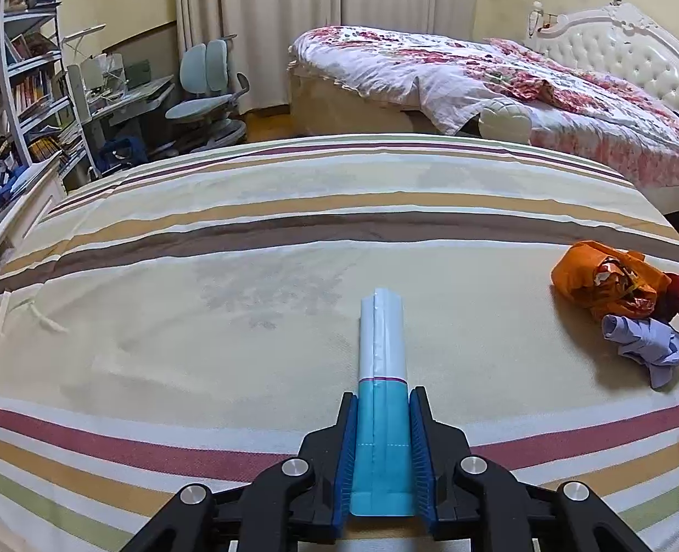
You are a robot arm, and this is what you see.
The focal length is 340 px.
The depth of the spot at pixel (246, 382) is 0.13 m.
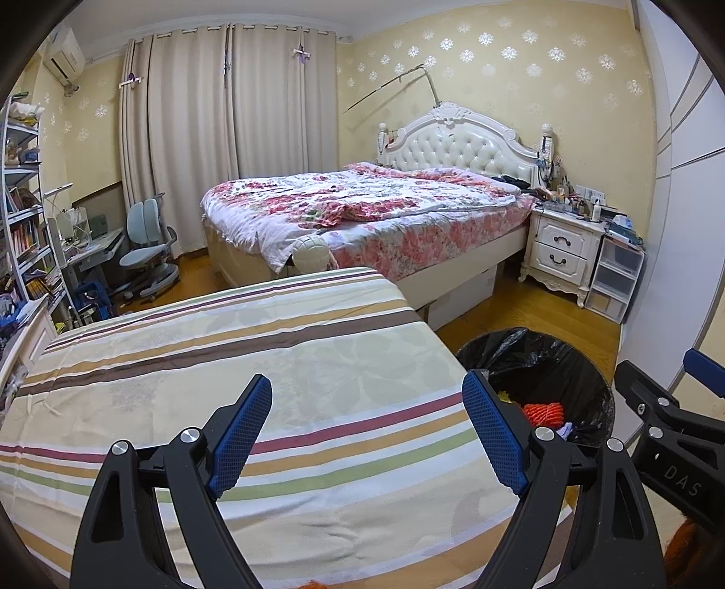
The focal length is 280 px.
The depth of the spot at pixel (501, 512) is 0.14 m.
